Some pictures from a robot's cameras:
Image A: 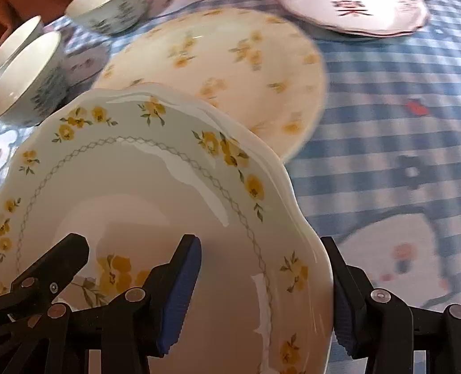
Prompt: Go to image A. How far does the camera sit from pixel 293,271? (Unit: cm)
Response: 9.2 centimeters.

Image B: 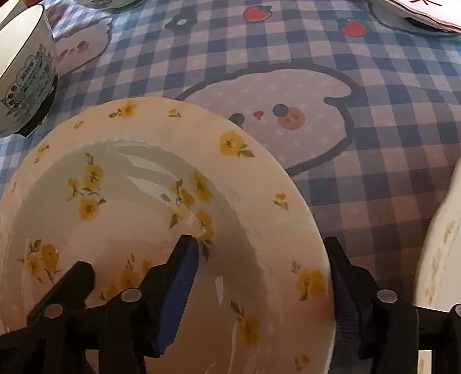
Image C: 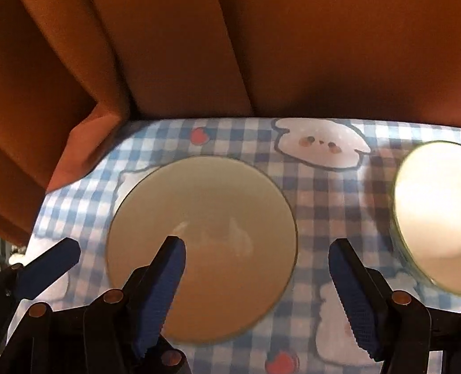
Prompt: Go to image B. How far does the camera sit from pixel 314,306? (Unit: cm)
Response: 8.8 centimeters.

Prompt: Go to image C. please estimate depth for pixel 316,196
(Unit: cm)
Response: 24.5 centimeters.

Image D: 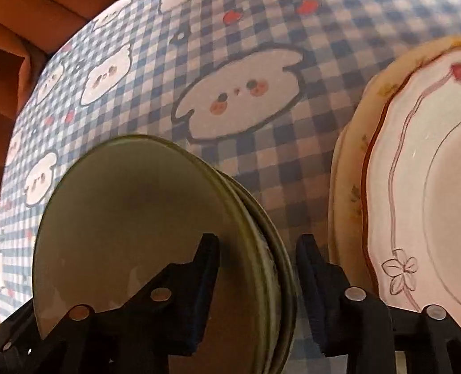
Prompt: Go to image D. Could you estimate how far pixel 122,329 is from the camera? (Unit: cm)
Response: 6.8 centimeters.

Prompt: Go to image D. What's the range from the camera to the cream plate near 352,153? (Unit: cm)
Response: 12.1 centimeters.

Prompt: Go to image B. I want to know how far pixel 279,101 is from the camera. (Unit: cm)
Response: 15.7 centimeters.

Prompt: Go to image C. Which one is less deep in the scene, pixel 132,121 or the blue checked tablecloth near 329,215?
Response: The blue checked tablecloth near 329,215.

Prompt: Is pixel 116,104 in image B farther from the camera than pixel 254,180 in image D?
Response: No.

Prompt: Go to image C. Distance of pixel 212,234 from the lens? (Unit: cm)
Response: 21.0 centimeters.

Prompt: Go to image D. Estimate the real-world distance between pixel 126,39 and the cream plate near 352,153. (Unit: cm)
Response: 35.0 centimeters.

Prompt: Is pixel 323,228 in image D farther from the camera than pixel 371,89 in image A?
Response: No.

